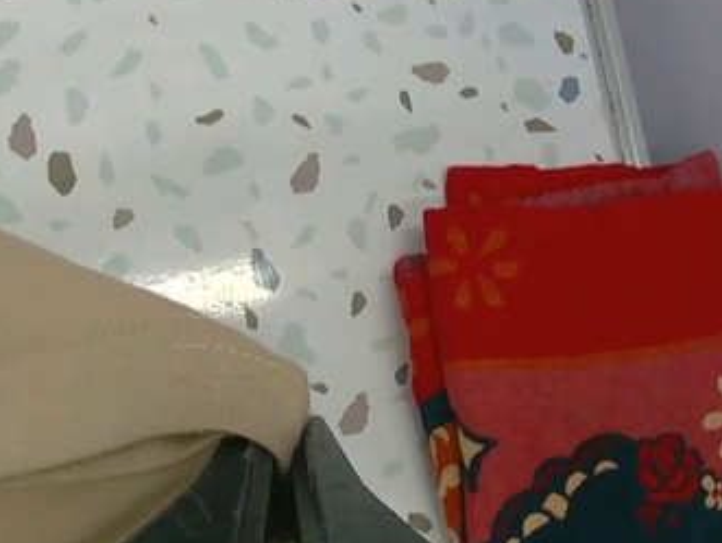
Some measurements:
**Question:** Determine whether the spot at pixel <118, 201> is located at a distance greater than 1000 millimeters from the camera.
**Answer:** nope

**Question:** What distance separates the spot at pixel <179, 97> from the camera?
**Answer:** 410 millimeters

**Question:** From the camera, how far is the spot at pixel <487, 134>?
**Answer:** 462 millimeters

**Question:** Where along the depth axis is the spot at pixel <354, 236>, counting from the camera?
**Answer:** 428 millimeters

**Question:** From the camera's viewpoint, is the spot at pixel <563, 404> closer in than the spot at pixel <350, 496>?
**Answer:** nope

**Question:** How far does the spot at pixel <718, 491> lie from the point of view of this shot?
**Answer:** 427 millimeters

